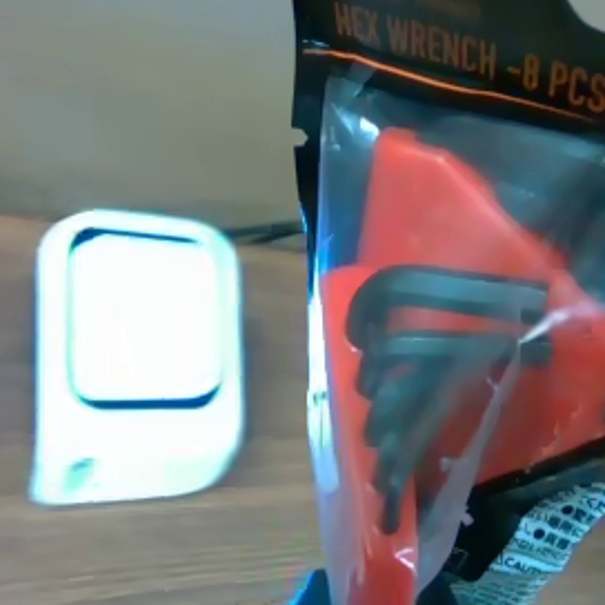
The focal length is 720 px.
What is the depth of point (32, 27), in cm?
32.8
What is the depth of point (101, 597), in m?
0.341
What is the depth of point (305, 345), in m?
0.472
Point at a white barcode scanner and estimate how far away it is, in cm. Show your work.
Pixel: (139, 270)
Edge pixels: (136, 214), (136, 499)
Apparent span = 499 - 214 = 285 px
Physical span ≈ 14.1 cm
Depth = focal length × physical span / apparent span = 720 × 14.1 / 285 = 35.6 cm
